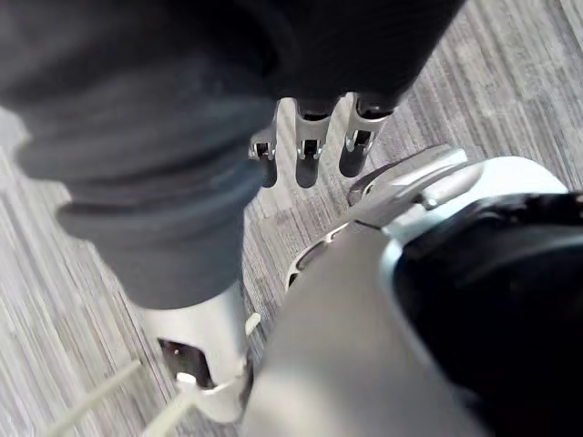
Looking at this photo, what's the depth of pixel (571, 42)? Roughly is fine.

about 470 mm

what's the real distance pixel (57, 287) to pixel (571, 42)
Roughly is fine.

about 1340 mm

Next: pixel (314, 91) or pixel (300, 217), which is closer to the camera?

pixel (314, 91)

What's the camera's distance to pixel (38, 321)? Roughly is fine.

about 846 mm

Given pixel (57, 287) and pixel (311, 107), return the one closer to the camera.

pixel (311, 107)

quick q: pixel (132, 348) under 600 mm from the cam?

no

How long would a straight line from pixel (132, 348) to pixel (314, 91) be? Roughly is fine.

about 891 mm

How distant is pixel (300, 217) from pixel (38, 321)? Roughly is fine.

about 891 mm

